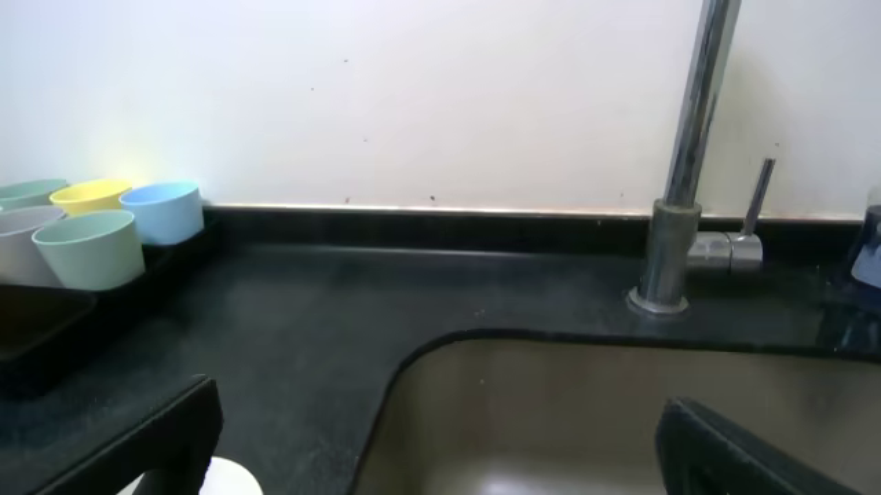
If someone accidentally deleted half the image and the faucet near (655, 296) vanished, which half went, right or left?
Right.

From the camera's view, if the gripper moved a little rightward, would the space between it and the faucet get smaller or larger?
Smaller.

